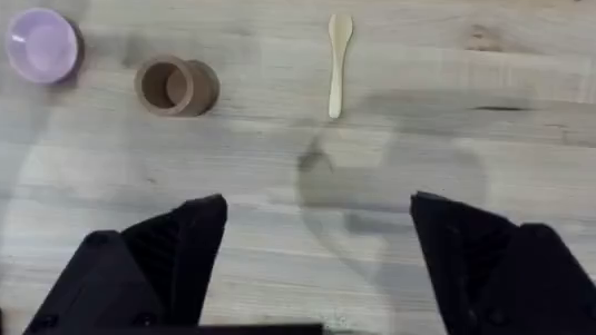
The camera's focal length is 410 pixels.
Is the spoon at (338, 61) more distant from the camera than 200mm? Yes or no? Yes.
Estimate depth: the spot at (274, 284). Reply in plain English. 467mm or so.
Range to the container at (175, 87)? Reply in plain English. Roughly 452mm from the viewpoint.
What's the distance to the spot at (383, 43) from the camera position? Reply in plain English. 427mm.
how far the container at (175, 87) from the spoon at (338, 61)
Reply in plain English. 179mm
